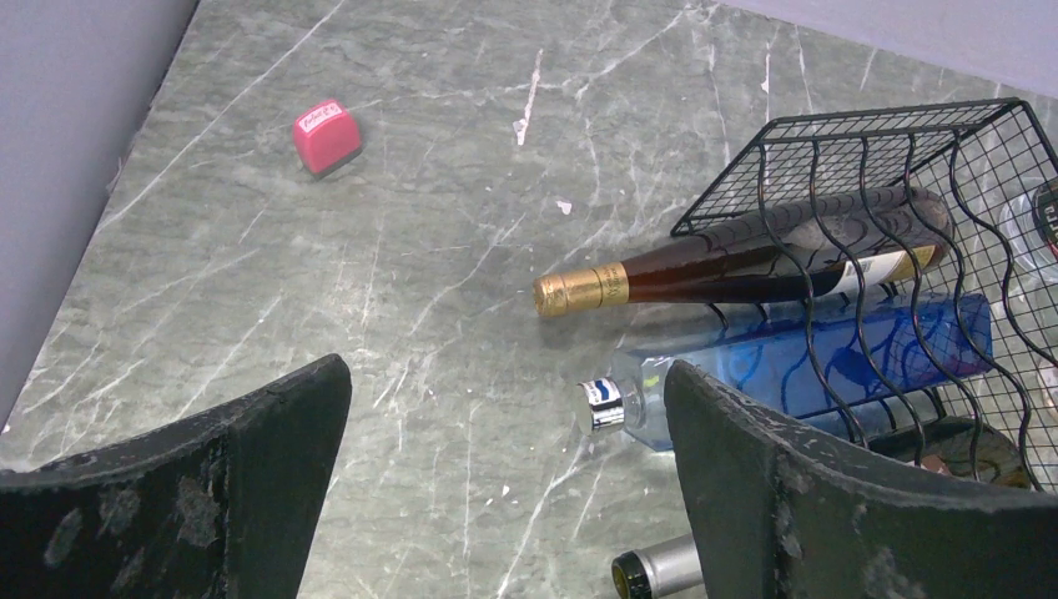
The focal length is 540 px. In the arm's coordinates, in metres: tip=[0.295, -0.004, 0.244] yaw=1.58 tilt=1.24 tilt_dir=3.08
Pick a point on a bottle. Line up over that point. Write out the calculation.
Bottle: pixel (721, 267)
Spot straight below the gripper: (455, 444)
Gap right in the image: about 0.174 m
Gap up in the image: about 0.116 m
Image right, in the arm's axes = (cos(yaw), sin(yaw)) = (cos(1.58), sin(1.58)) = (-0.009, 1.000)
Image up, in the arm's axes = (-sin(yaw), cos(yaw)) = (-1.000, -0.009)
Move = gap right * image right + gap up * image up = 0.174 * (-0.009, 1.000) + 0.116 * (-1.000, -0.009) = (-0.118, 0.173) m
Goal = tip + move = (0.295, -0.004) + (-0.118, 0.173) = (0.177, 0.169) m
Distance to move = sqrt((-0.118)^2 + 0.173^2) = 0.209 m
Lined up already (within 0.02 m)? 0.209 >= 0.02, so no
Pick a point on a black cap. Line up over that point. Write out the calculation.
Black cap: pixel (629, 573)
Spot straight below the gripper: (455, 444)
Gap right in the image: about 0.096 m
Gap up in the image: about -0.075 m
Image right, in the arm's axes = (cos(yaw), sin(yaw)) = (cos(1.58), sin(1.58)) = (-0.009, 1.000)
Image up, in the arm's axes = (-sin(yaw), cos(yaw)) = (-1.000, -0.009)
Move = gap right * image right + gap up * image up = 0.096 * (-0.009, 1.000) + (-0.075) * (-1.000, -0.009) = (0.074, 0.097) m
Goal = tip + move = (0.295, -0.004) + (0.074, 0.097) = (0.369, 0.093) m
Distance to move = sqrt(0.074^2 + 0.097^2) = 0.122 m
Lined up already (within 0.02 m)? 0.122 >= 0.02, so no
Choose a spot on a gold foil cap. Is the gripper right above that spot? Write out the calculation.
Gold foil cap: pixel (593, 287)
Spot straight below the gripper: (455, 444)
Gap right in the image: about 0.084 m
Gap up in the image: about 0.099 m
Image right, in the arm's axes = (cos(yaw), sin(yaw)) = (cos(1.58), sin(1.58)) = (-0.009, 1.000)
Image up, in the arm's axes = (-sin(yaw), cos(yaw)) = (-1.000, -0.009)
Move = gap right * image right + gap up * image up = 0.084 * (-0.009, 1.000) + 0.099 * (-1.000, -0.009) = (-0.100, 0.083) m
Goal = tip + move = (0.295, -0.004) + (-0.100, 0.083) = (0.195, 0.079) m
Distance to move = sqrt((-0.100)^2 + 0.083^2) = 0.130 m
Lined up (within 0.02 m)? 0.130 >= 0.02, so no
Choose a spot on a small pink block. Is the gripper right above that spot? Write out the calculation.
Small pink block: pixel (325, 127)
Spot straight below the gripper: (455, 444)
Gap right in the image: about -0.103 m
Gap up in the image: about 0.202 m
Image right, in the arm's axes = (cos(yaw), sin(yaw)) = (cos(1.58), sin(1.58)) = (-0.009, 1.000)
Image up, in the arm's axes = (-sin(yaw), cos(yaw)) = (-1.000, -0.009)
Move = gap right * image right + gap up * image up = -0.103 * (-0.009, 1.000) + 0.202 * (-1.000, -0.009) = (-0.201, -0.105) m
Goal = tip + move = (0.295, -0.004) + (-0.201, -0.105) = (0.094, -0.109) m
Distance to move = sqrt((-0.201)^2 + (-0.105)^2) = 0.227 m
Lined up (within 0.02 m)? 0.227 >= 0.02, so no
